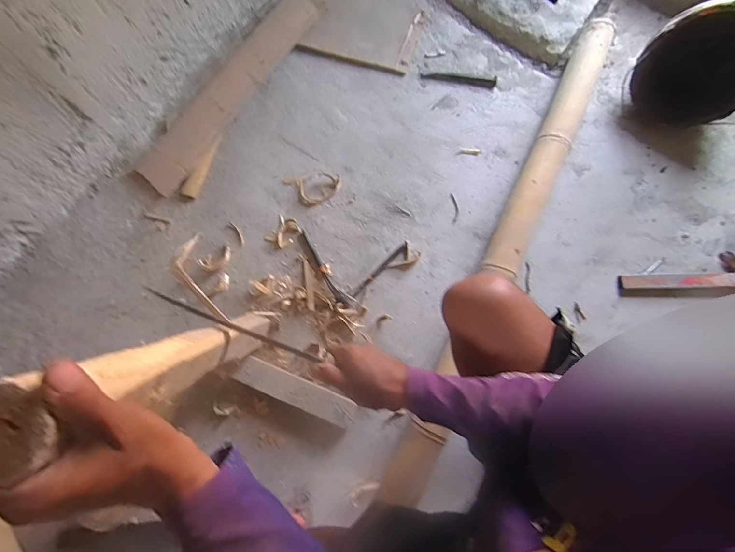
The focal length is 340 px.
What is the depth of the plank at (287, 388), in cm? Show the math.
Endpoints: (238, 366), (353, 418)
Actual size ~ 27.2 cm
Size in the image = sqrt((353 - 238)**2 + (418 - 366)**2) = 126 px
Distance = focal length * actual size / size in the image = 340 * 27.2 / 126 = 73.4 cm
